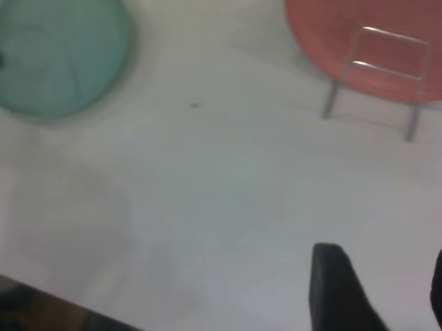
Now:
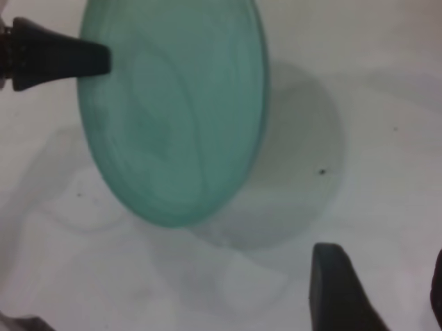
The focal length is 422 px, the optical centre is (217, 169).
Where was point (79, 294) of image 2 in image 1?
out of view
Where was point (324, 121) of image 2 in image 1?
[202, 78]
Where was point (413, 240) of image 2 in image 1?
[260, 152]
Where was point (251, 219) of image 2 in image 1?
[148, 147]
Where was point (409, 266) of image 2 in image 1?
[258, 168]
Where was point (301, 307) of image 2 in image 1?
[187, 203]
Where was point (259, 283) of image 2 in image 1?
[156, 191]
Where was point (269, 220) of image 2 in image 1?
[163, 147]
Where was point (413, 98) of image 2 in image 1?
[259, 64]
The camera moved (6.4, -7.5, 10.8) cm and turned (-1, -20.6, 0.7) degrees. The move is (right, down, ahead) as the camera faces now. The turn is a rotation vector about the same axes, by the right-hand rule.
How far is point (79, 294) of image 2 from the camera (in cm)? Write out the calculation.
In image 1: out of view, so can't triangulate
Estimated depth ≈ 42.6 cm
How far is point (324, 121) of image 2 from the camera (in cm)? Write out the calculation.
In image 1: (202, 78)
Lens distortion: small
Without the rotation = (202, 78) rotated by (1, 20.6, -0.7) degrees = (358, 64)
Shift in y = 64 - 121 = -57 px
Pixels from centre = 64 - 169 = -105 px
Depth = (focal length · move down - pixels from centre · move ahead) / shift = (422 · (-7.5) - (-105) · 10.8) / (-57) = (-3165 - (-1134)) / (-57) = -2031 / (-57) = 35.6 cm
